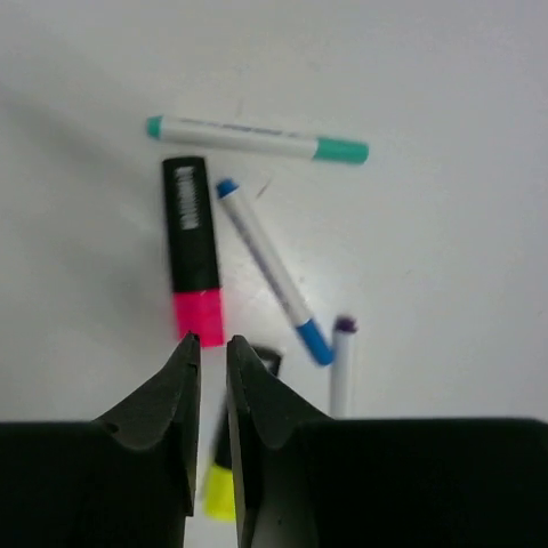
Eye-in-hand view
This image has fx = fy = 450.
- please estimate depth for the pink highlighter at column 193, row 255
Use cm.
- ~24.1 cm.
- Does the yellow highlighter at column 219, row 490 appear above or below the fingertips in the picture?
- Below.
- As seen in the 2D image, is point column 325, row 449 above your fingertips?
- No.
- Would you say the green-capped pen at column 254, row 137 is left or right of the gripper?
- Right.
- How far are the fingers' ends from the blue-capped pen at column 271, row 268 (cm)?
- ~11.5 cm.
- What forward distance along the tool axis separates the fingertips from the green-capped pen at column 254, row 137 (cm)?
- ~13.8 cm.
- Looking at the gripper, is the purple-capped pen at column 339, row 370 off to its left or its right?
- Right.
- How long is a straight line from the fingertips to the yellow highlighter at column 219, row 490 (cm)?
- ~15.7 cm.
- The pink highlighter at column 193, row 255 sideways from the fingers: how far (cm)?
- Left: 1.1 cm.
